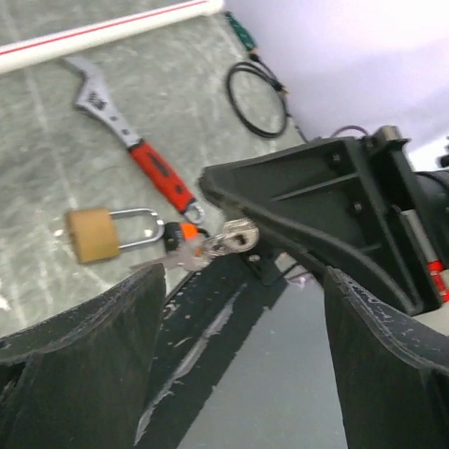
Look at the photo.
What's the forward offset of the red-handled adjustable wrench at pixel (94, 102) from the fingertips along the tool axis (cm)?

34 cm.

Operator check: the red-handled adjustable wrench left or right of TCP?

Left.

